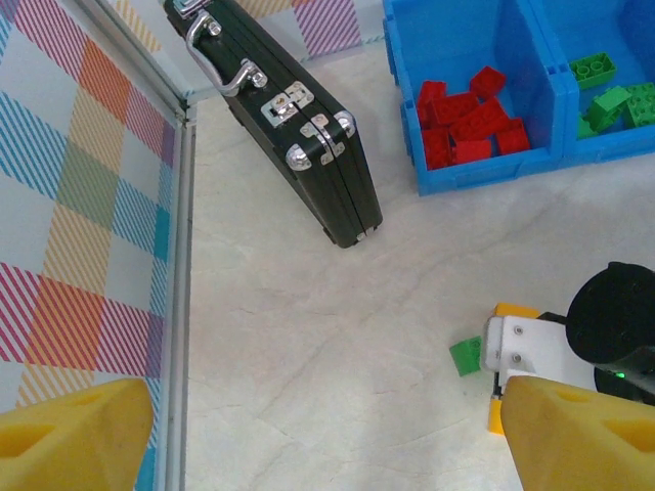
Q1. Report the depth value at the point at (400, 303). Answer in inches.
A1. About 18.3 in from the camera.

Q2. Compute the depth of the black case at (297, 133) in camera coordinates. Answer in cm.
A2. It's about 32.0 cm away.

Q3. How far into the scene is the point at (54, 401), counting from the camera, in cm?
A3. Depth: 7.7 cm.

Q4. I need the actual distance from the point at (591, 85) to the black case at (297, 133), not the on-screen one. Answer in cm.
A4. Looks like 40.4 cm.

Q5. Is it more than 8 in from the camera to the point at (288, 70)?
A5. Yes

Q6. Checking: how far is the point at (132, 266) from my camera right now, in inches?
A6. It's 21.4 in away.

